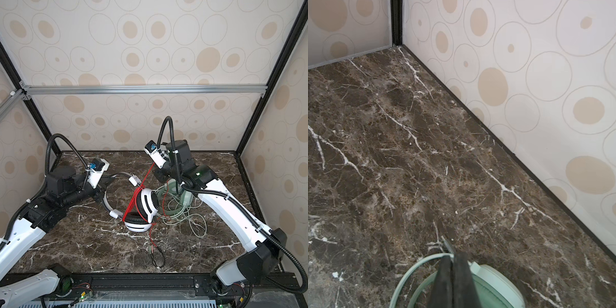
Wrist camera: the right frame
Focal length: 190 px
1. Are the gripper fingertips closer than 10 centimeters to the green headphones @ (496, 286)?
no
